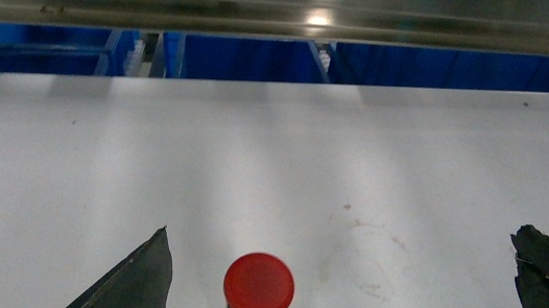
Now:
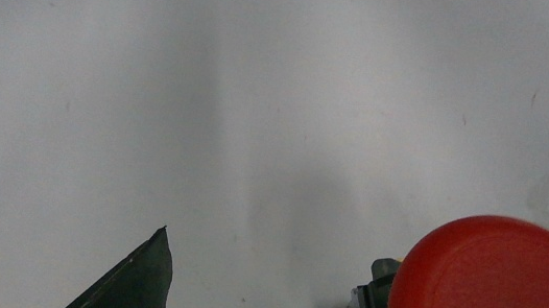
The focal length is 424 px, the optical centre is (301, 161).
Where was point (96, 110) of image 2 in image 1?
[95, 205]
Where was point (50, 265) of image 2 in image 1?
[70, 271]
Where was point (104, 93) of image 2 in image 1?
[100, 197]
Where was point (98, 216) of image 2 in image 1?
[94, 252]
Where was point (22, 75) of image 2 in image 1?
[59, 186]
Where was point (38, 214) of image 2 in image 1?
[65, 249]
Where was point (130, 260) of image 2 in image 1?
on the gripper
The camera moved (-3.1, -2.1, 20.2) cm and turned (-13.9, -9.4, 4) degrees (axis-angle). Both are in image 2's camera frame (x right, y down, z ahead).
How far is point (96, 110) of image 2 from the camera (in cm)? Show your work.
In image 1: (95, 205)
Lens distortion: small
Without the rotation = (95, 205) rotated by (13.9, 9.4, -4) degrees = (175, 113)
Shift in x = 175 - 96 = 79 px
Pixels from centre = 175 - 301 = -126 px
Depth = (focal length · move right - pixels from centre · move ahead) / shift = (424 · (-3.1) - (-126) · 20.2) / 79 = (-1314.4 - (-2545.2)) / 79 = 1230.8 / 79 = 15.6 cm
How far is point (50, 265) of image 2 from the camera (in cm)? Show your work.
In image 1: (70, 271)
Lens distortion: small
Without the rotation = (70, 271) rotated by (13.9, 9.4, -4) degrees = (164, 174)
Shift in x = 164 - 50 = 114 px
Pixels from centre = 164 - 301 = -137 px
Depth = (focal length · move right - pixels from centre · move ahead) / shift = (424 · (-3.1) - (-137) · 20.2) / 114 = (-1314.4 - (-2767.4)) / 114 = 1453 / 114 = 12.7 cm
